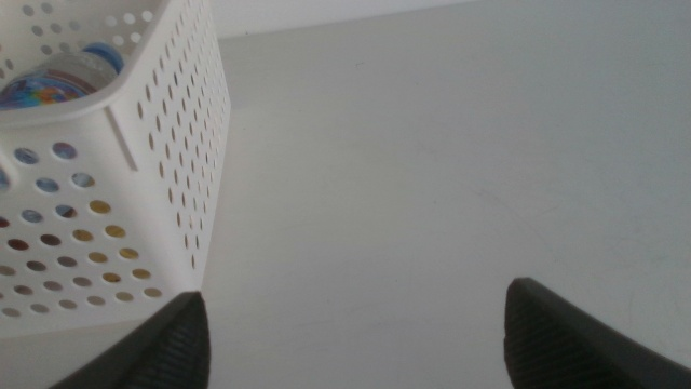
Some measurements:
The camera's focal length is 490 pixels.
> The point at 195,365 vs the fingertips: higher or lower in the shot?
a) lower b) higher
a)
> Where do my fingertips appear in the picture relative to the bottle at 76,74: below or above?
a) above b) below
b)
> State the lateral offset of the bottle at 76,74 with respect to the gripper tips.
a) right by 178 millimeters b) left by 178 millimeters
b)
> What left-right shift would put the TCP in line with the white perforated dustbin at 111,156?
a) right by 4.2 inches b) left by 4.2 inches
b)
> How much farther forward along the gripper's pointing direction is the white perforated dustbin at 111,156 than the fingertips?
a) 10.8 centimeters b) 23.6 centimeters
a)
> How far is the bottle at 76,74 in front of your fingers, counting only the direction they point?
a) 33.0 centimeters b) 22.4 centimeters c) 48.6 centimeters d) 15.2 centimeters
b)
